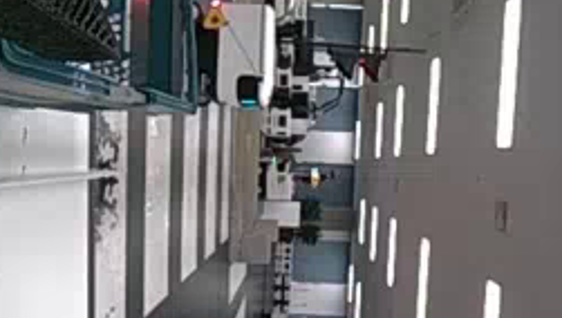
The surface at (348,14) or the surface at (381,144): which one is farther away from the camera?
surface at (348,14)

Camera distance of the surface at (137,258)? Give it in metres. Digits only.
2.96

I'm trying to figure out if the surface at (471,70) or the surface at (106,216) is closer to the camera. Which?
surface at (106,216)

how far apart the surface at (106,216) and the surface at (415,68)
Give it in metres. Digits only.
6.18

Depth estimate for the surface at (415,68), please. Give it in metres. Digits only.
7.63

